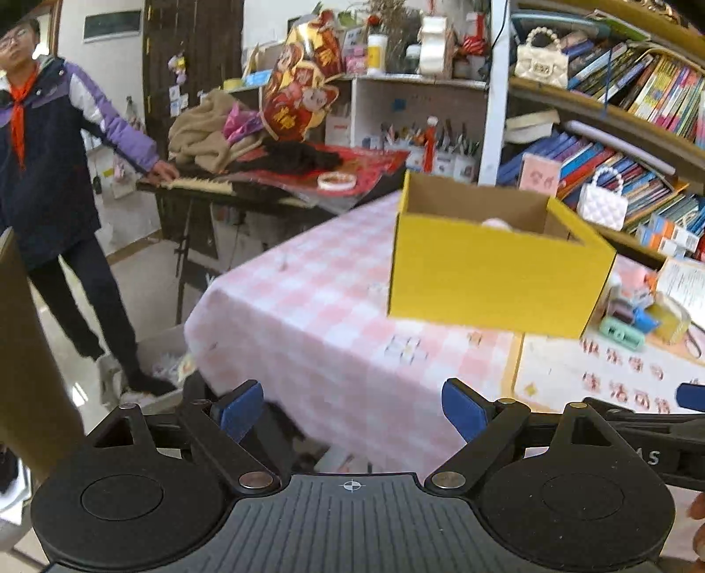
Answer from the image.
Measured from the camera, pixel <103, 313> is 97 centimetres away.
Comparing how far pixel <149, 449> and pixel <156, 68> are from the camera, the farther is pixel <156, 68>.
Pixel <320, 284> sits 42 centimetres from the camera.
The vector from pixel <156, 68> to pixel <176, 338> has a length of 194 centimetres.
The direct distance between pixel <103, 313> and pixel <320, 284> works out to 105 centimetres.
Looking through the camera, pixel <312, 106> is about 84 centimetres away.
